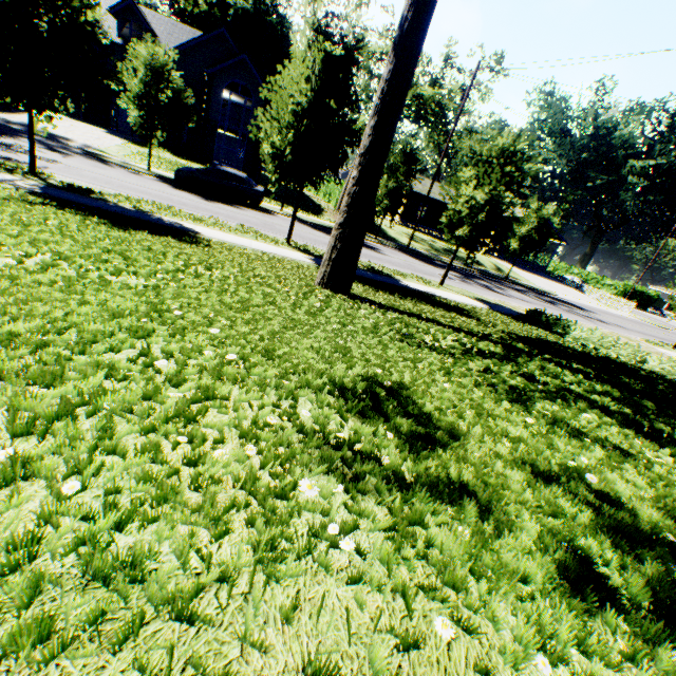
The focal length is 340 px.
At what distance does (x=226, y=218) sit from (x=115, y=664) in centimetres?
1558

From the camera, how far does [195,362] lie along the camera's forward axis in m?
2.64

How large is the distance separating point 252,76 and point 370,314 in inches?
1235

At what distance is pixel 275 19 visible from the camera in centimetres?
5922

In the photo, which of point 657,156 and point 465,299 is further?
point 657,156

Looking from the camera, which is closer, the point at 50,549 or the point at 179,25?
the point at 50,549

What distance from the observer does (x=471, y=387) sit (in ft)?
12.1

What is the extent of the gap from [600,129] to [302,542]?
354 ft

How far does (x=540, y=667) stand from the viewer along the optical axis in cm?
120

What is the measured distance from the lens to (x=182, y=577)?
1191 mm

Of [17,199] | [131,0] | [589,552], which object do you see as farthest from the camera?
[131,0]

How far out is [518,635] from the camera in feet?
4.23

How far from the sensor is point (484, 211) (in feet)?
42.0

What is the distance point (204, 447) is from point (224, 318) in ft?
6.86

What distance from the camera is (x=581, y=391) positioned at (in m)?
4.69

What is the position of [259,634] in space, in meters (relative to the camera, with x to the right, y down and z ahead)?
(-0.26, 0.96, 1.10)

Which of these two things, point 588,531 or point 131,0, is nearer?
point 588,531

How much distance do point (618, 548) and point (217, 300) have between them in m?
4.24

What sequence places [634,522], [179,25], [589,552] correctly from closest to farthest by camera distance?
[589,552]
[634,522]
[179,25]

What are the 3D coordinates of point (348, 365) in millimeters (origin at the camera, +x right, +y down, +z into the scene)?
(95, 266, 3207)

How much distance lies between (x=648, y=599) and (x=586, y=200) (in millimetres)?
102281

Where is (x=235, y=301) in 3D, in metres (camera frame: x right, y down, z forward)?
(-1.34, -0.48, 4.41)

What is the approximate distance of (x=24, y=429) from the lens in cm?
150
